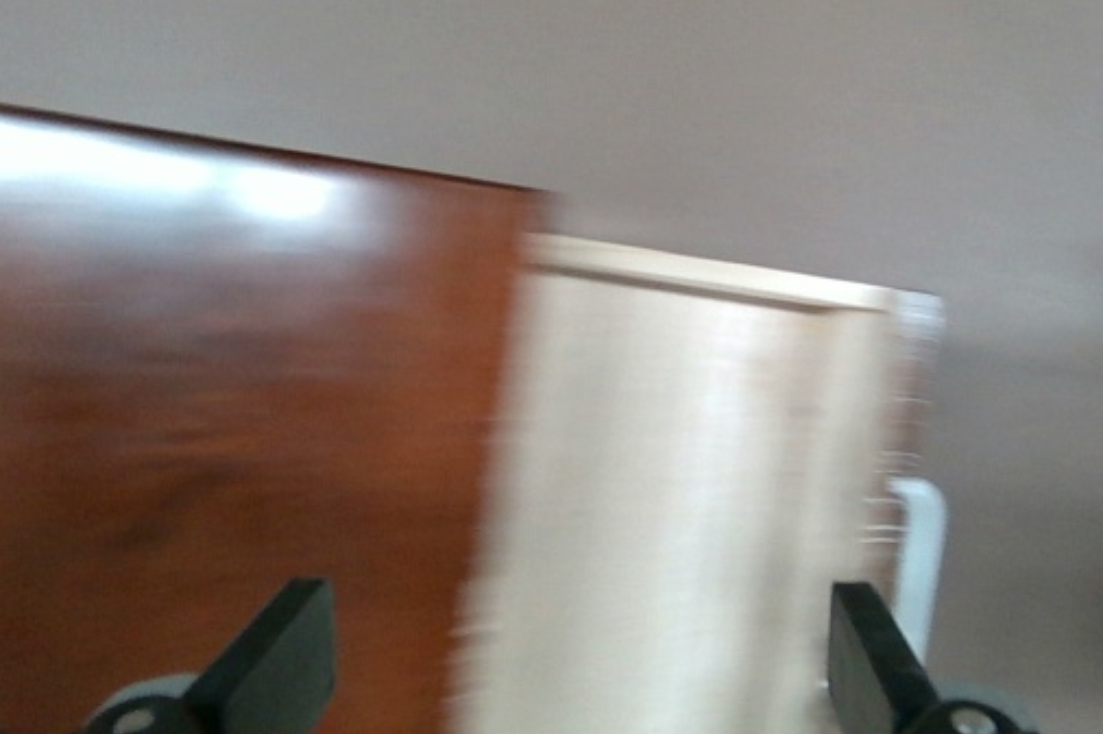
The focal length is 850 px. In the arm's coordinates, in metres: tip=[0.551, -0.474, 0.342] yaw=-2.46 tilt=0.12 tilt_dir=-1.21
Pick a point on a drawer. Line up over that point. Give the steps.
Drawer: pixel (672, 517)
Spot straight below the gripper: (595, 456)
Error right in the picture: about 0.035 m
Error up in the picture: about -0.030 m
Picture right, in the arm's axes = (cos(yaw), sin(yaw)) = (cos(-2.46), sin(-2.46)) = (-0.777, -0.630)
Picture up, in the arm's axes = (-sin(yaw), cos(yaw)) = (0.630, -0.777)
Move = error right * picture right + error up * picture up = 0.035 * (-0.777, -0.630) + (-0.030) * (0.630, -0.777) = (-0.046, 0.001) m
New position = tip + move = (0.551, -0.474) + (-0.046, 0.001) = (0.505, -0.473) m
Length of the move = sqrt((-0.046)^2 + 0.001^2) = 0.046 m
Lined up before moving (within 0.02 m)? 0.046 >= 0.02, so no
